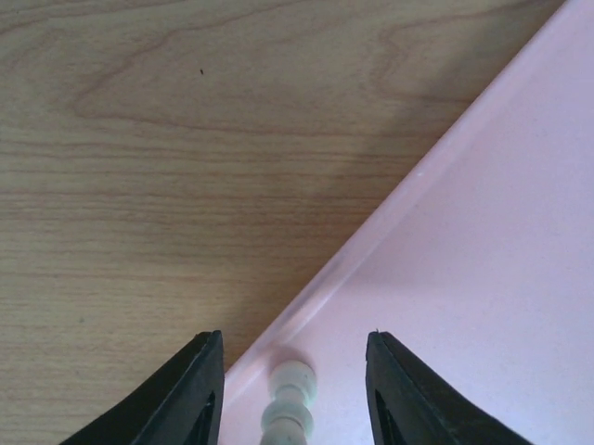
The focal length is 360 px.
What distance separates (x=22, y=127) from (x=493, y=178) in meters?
0.17

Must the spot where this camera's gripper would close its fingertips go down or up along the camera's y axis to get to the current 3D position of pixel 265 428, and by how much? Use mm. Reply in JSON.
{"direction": "down", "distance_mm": 22}

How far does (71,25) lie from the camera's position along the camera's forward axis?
12.7 cm

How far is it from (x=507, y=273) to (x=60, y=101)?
0.17 m

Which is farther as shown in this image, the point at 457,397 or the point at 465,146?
the point at 465,146

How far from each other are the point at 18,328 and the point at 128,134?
8.4 centimetres

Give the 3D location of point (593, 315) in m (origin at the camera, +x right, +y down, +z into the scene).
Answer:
(0.097, 0.029, 0.116)

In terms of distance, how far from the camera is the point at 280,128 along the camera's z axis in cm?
12.3

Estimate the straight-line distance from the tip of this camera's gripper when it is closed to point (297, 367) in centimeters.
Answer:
3.0

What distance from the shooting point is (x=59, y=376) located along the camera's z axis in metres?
0.14

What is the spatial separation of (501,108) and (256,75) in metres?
0.08

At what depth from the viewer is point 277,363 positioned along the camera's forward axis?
0.12 metres

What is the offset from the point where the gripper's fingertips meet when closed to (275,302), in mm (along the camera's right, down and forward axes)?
(-7, -7, 32)

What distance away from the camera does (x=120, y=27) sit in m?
0.13

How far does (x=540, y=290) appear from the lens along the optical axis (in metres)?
0.12

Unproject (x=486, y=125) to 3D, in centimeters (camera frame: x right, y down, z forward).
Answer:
(6.2, -3.2, 11.5)

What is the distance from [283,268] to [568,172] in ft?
0.32

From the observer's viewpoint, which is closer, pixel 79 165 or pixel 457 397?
pixel 457 397

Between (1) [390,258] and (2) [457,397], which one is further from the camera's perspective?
(1) [390,258]

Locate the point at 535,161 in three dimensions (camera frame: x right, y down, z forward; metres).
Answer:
(0.077, -0.020, 0.115)

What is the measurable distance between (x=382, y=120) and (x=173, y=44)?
0.08m

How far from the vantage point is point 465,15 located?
0.12 meters

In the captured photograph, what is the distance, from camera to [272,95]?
0.12 metres

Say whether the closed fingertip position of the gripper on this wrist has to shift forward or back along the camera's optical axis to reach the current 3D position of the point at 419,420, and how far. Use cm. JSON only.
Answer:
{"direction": "back", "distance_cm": 3.7}

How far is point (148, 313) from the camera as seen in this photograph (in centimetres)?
13.1
